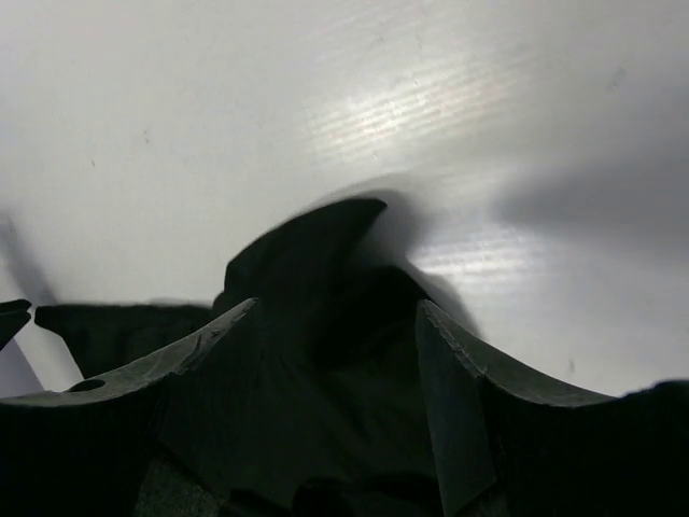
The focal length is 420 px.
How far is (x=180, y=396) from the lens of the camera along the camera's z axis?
80mm

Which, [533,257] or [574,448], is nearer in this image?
[574,448]

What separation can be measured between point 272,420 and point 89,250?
0.225m

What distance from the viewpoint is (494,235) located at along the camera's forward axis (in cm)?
16.8

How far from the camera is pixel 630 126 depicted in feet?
0.427

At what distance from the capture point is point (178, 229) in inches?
11.18

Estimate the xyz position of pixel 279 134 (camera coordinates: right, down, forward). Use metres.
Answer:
(-0.036, -0.059, 0.204)

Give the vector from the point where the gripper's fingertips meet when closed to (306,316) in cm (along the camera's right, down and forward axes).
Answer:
(-1.7, 1.0, 5.0)

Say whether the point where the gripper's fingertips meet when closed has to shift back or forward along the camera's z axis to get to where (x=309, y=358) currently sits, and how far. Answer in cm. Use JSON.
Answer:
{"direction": "forward", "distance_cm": 5.0}

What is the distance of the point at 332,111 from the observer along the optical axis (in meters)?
0.183

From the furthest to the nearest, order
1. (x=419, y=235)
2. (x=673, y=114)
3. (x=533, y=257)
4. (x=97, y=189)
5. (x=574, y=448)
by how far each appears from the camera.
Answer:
(x=97, y=189)
(x=419, y=235)
(x=533, y=257)
(x=673, y=114)
(x=574, y=448)

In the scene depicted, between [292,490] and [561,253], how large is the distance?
11.66 inches

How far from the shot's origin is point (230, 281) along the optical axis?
261 millimetres

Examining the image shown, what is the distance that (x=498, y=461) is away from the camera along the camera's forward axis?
63 mm

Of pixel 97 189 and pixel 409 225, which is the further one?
pixel 97 189

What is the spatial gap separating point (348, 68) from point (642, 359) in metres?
0.160

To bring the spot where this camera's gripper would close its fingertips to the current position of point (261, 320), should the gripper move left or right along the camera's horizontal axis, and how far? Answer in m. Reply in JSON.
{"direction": "left", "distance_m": 0.027}

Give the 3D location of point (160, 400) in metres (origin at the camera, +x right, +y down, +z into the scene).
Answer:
(-0.033, 0.025, 0.072)

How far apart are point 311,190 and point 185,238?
0.121 meters

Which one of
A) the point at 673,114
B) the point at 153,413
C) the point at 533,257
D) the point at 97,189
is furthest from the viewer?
the point at 97,189

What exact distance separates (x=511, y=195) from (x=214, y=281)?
204 millimetres

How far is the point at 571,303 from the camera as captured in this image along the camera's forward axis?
16.3 cm

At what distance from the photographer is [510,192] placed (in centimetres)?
15.8

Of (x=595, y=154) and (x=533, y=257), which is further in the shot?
(x=533, y=257)

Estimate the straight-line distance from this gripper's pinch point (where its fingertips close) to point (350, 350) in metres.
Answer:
0.055

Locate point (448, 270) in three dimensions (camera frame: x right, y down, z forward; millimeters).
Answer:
(42, 6, 186)
